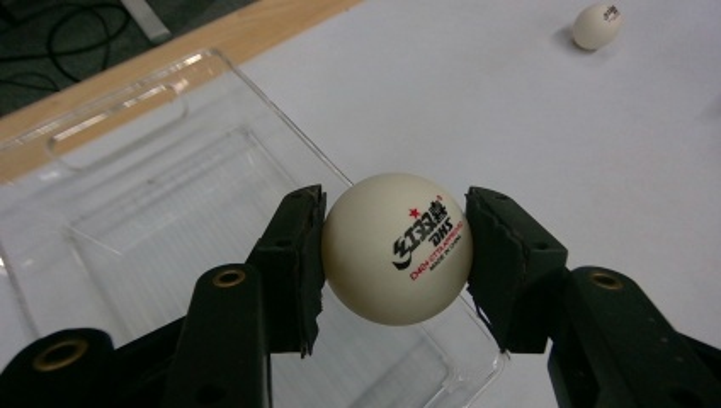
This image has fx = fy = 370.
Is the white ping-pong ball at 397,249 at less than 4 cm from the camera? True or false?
false
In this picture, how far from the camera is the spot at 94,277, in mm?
248 mm
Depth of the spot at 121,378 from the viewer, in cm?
6.1 cm
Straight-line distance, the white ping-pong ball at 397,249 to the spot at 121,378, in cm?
5.6 cm
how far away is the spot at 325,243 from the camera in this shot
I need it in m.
0.094 m
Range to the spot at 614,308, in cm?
6.1 cm
